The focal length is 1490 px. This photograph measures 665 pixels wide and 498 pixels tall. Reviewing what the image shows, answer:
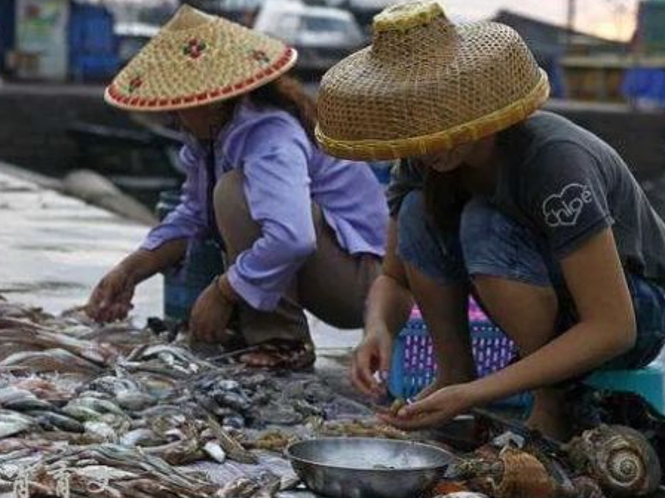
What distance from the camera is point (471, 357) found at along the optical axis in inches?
174

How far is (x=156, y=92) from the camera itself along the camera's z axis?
16.7ft

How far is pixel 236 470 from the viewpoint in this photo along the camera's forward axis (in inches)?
154

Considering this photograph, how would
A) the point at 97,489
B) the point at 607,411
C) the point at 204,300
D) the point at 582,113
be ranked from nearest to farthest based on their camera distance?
the point at 97,489 < the point at 607,411 < the point at 204,300 < the point at 582,113

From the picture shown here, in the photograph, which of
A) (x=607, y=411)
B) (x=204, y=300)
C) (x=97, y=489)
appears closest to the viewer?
(x=97, y=489)

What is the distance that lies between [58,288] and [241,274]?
2.56 m

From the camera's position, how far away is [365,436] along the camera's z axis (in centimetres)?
399

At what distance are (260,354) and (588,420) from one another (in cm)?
149

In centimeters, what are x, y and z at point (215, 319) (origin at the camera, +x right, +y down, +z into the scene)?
(-40, 24, 515)

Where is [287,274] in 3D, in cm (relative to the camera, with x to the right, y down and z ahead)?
(-15, 9, 500)

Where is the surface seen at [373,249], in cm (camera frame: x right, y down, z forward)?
(15, 0, 531)

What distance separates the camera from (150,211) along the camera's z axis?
63.1 ft

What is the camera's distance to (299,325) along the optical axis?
5.40 metres

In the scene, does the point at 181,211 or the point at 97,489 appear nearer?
the point at 97,489

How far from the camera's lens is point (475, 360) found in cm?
469

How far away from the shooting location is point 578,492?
3.69 meters

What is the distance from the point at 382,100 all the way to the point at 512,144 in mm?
401

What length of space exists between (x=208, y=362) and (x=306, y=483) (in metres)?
1.40

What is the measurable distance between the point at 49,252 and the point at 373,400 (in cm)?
436

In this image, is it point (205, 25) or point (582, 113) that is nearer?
point (205, 25)

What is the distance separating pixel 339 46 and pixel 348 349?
31.9 m

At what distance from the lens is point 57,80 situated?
36870mm

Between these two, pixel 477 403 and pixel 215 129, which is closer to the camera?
pixel 477 403
